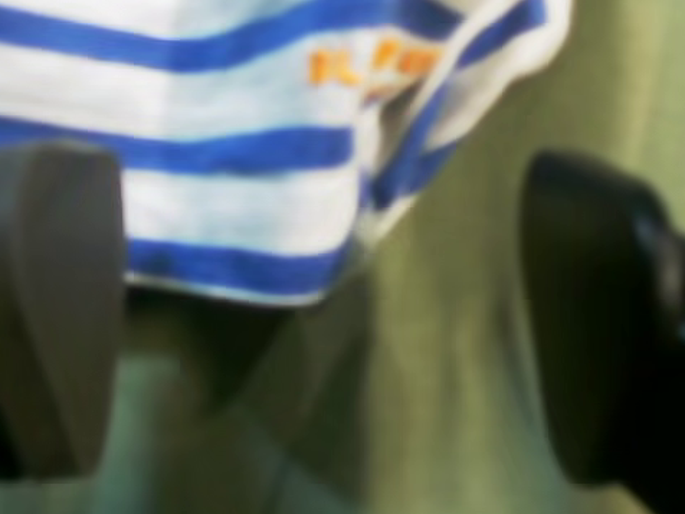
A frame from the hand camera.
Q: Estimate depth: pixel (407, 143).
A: 14.1 centimeters
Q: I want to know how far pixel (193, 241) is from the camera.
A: 13.5 centimeters
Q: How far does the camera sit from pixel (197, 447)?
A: 13.9 centimeters
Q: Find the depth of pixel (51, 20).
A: 13.9 centimeters
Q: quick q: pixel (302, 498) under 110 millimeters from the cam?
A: no
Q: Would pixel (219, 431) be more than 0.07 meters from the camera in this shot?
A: yes
